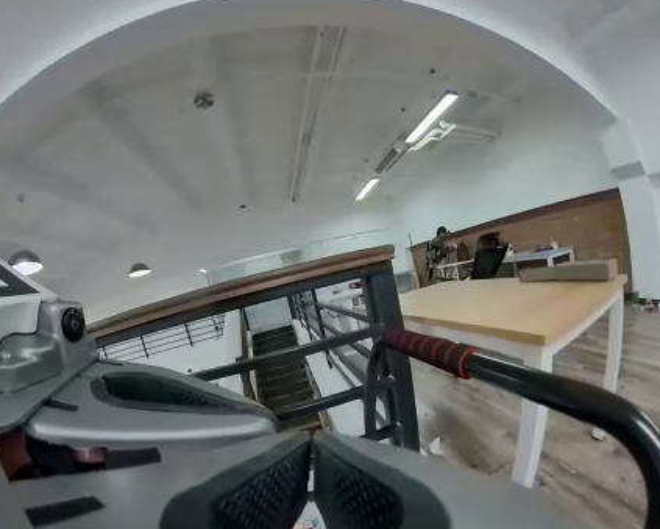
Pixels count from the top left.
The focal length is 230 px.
Query: Which lies at a shorter distance from the camera: point (242, 241) or point (418, 301)?
Result: point (418, 301)
Query: Could you tell me how far apart point (486, 459) and point (418, 301) really are?
Result: roughly 83.8 centimetres
Query: Point (350, 237) vs point (486, 459), which is nearer the lens?
Result: point (486, 459)
Query: Need depth of point (476, 451) from the camera.
Result: roughly 80.9 centimetres
